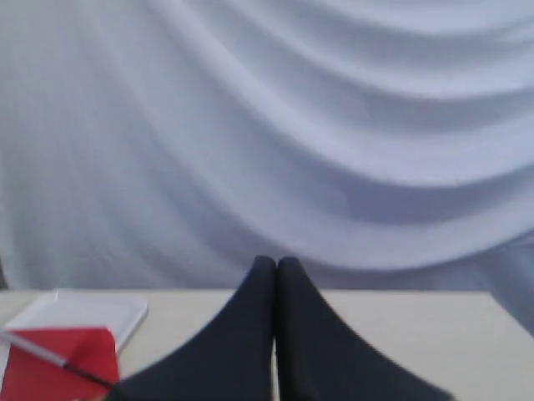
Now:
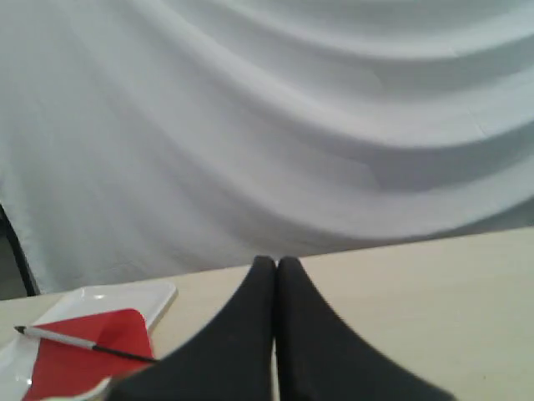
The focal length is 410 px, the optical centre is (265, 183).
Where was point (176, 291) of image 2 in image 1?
[147, 309]
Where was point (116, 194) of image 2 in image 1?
[96, 189]
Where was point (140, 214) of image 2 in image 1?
[117, 212]
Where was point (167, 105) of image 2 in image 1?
[160, 111]
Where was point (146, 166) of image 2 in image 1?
[130, 167]
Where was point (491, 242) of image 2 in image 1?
[447, 302]
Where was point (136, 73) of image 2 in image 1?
[134, 75]
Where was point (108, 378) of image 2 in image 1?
[77, 400]
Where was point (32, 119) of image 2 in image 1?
[22, 103]
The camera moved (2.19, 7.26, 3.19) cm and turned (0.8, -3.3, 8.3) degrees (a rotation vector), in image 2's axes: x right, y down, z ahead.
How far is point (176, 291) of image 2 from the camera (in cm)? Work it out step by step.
In image 1: (147, 309)
Lens distortion: small
Corrected for the turn = (147, 309) rotated by (-0.8, 3.3, -8.3) degrees = (191, 327)
Parallax in y = 327 - 291 = 36 px
Pixels from centre = 327 - 183 = 144 px
Depth = (focal length * move down - pixels from centre * move ahead) / parallax = (410 * 7.26 - 144 * 3.19) / 36 = (2976.6 - 459.36) / 36 = 2517.24 / 36 = 69.9 cm
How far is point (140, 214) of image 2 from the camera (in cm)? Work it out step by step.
In image 1: (117, 212)
Lens distortion: small
Corrected for the turn = (117, 212) rotated by (-0.8, 3.3, -8.3) degrees = (149, 236)
Parallax in y = 236 - 214 = 22 px
Pixels from centre = 236 - 183 = 53 px
Depth = (focal length * move down - pixels from centre * move ahead) / parallax = (410 * 7.26 - 53 * 3.19) / 22 = (2976.6 - 169.07) / 22 = 2807.53 / 22 = 127.6 cm
